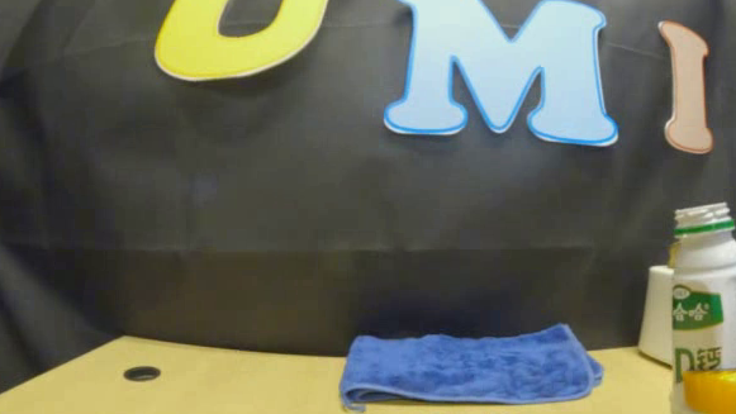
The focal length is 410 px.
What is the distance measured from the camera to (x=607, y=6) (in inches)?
23.66

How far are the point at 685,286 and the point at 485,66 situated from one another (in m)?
0.538

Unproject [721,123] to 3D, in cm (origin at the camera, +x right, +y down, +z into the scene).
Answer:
(68.2, -22.0, 55.6)

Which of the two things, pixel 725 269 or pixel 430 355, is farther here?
pixel 430 355

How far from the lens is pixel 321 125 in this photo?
62.2 cm

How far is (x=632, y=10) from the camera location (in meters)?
0.595

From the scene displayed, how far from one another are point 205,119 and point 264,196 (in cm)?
18.5

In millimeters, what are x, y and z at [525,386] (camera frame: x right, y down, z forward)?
(196, 267, 443)

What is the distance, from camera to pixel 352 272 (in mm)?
608

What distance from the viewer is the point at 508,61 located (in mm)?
606

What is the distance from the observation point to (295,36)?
610 mm

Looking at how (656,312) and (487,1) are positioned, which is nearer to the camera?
(656,312)

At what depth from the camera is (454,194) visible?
600 millimetres

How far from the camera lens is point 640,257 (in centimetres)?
56.3

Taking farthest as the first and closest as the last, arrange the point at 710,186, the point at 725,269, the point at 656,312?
the point at 710,186
the point at 656,312
the point at 725,269

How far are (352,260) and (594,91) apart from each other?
51.6 cm

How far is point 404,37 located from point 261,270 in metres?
0.489

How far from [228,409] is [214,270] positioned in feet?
0.862

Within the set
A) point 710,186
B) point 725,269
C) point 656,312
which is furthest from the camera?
point 710,186

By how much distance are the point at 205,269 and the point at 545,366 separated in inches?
21.45

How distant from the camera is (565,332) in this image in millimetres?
550

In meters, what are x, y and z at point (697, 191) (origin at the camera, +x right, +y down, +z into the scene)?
(0.594, -0.049, 0.555)

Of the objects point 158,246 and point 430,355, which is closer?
point 430,355
